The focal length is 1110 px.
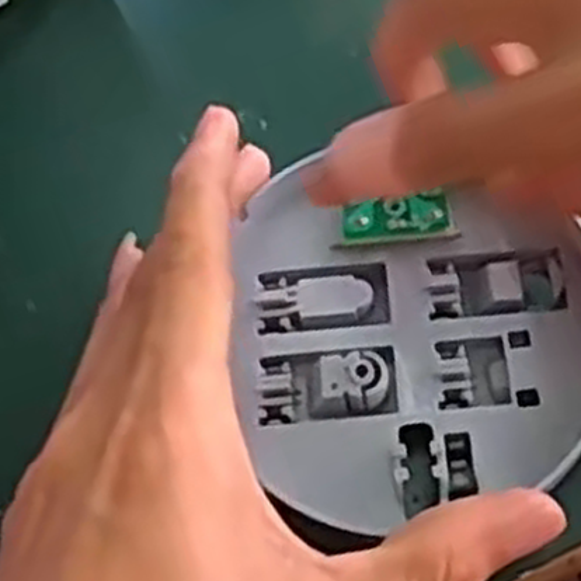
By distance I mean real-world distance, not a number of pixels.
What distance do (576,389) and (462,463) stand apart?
0.034m

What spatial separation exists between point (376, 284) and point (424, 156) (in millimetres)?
59

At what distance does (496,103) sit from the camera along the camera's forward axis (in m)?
0.226

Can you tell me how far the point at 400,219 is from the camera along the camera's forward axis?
29.6 cm

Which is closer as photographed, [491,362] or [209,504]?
[209,504]

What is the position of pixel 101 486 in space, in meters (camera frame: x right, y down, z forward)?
(-0.037, 0.038, 0.226)

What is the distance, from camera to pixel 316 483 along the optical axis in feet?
0.891

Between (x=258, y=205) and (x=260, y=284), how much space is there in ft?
0.069

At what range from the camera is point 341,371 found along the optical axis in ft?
0.909

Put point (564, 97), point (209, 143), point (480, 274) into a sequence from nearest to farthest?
1. point (564, 97)
2. point (209, 143)
3. point (480, 274)

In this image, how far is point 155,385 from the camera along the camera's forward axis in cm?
23.3

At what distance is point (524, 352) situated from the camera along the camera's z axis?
28.2 centimetres

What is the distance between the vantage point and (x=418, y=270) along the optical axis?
0.963ft

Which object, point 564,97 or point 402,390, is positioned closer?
point 564,97

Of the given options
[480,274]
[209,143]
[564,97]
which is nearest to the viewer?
[564,97]

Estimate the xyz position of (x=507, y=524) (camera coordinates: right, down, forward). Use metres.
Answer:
(0.047, 0.051, 0.243)

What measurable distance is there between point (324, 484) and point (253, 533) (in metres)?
0.043

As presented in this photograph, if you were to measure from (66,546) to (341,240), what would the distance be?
11.3cm

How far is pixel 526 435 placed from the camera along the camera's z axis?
272 mm

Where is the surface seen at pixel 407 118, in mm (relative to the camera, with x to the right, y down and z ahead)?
(26, -38, 240)

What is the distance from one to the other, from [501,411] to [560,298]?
35 millimetres

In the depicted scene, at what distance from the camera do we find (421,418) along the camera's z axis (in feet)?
0.905

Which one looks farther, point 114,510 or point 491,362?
point 491,362
